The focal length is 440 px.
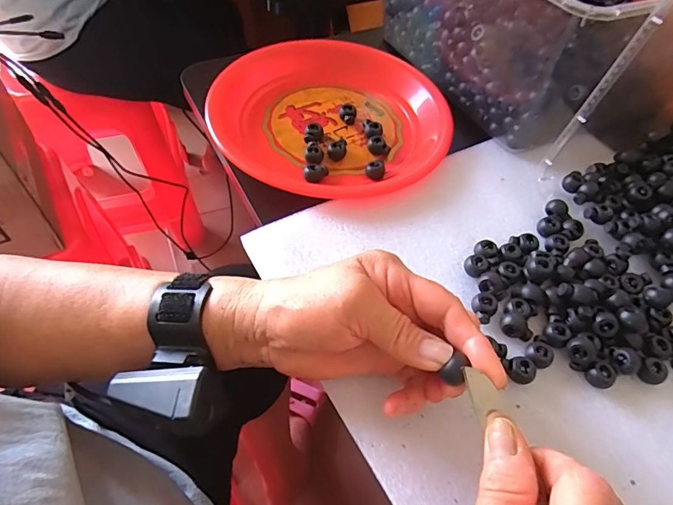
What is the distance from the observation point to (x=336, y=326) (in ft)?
0.77

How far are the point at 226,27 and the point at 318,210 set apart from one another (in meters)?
0.75

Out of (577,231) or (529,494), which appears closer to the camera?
(529,494)

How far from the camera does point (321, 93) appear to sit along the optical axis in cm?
46.8

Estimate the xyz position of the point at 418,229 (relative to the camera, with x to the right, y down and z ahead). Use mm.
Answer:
(67, -19, 360)

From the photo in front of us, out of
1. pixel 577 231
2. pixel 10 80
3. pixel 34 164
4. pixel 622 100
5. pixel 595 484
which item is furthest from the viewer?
pixel 10 80

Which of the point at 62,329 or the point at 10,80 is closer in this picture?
the point at 62,329

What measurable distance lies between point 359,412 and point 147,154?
0.95 meters

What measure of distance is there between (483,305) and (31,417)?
0.936 ft

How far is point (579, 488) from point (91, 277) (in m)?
0.30

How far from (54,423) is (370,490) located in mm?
809

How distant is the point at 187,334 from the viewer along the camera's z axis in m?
0.27

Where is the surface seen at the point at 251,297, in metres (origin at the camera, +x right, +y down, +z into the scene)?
(-0.051, 0.027, 0.261)

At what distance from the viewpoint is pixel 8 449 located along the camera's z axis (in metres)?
0.22

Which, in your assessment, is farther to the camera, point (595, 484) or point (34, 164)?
point (34, 164)

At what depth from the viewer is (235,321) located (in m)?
0.26

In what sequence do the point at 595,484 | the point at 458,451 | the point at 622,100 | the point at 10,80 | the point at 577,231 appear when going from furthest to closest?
the point at 10,80 → the point at 622,100 → the point at 577,231 → the point at 458,451 → the point at 595,484

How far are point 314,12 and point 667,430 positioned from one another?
0.64m

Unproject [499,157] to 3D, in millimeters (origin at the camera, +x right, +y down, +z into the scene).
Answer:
(157, -92, 421)

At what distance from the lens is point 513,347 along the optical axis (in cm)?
29.9

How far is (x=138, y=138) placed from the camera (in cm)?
98.1

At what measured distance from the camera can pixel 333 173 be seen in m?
0.40

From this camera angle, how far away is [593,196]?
1.231ft
